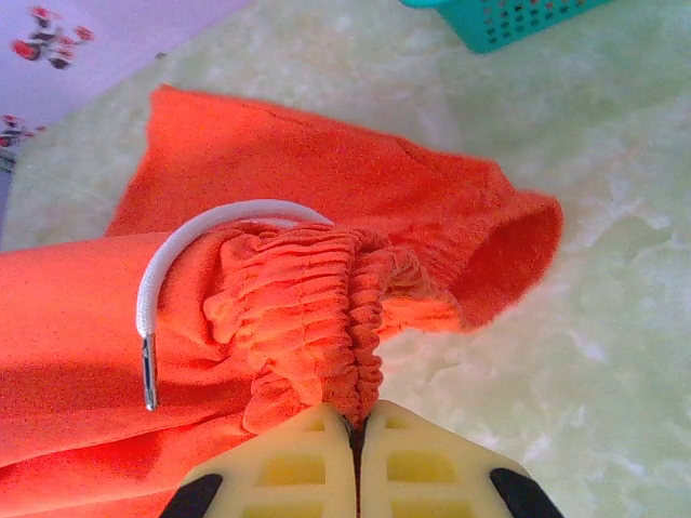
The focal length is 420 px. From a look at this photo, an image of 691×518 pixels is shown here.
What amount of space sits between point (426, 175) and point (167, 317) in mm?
261

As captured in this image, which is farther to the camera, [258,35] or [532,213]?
[258,35]

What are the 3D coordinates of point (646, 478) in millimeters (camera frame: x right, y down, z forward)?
(172, 125, 236)

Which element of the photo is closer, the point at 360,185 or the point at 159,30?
the point at 360,185

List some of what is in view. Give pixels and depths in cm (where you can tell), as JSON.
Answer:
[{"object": "white drawstring", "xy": [176, 242]}, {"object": "gathered elastic waistband", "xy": [324, 314], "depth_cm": 9.0}]

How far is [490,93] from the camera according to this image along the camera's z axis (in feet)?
1.140

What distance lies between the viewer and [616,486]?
0.242 meters

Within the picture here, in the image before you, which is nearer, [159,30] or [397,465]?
[397,465]

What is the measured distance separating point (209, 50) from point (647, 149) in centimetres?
51.0

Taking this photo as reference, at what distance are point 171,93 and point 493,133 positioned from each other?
1.367 ft

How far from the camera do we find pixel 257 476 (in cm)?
6.5

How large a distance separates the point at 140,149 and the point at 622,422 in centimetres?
59.4

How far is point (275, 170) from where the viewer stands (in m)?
0.414

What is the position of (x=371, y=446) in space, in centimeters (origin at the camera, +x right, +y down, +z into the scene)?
(0.4, 3.2, 7.1)

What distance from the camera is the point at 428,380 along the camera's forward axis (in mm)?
308

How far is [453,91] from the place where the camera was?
1.193 ft

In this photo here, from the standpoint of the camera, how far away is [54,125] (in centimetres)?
69.7

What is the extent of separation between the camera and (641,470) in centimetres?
23.8
